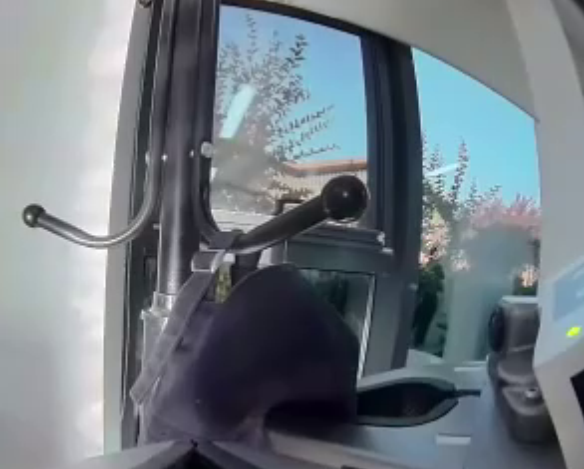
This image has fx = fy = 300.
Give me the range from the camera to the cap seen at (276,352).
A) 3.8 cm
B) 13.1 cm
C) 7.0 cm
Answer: B
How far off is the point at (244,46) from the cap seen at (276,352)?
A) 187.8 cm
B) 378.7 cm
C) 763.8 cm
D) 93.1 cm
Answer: D
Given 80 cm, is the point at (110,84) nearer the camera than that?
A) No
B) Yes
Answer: B
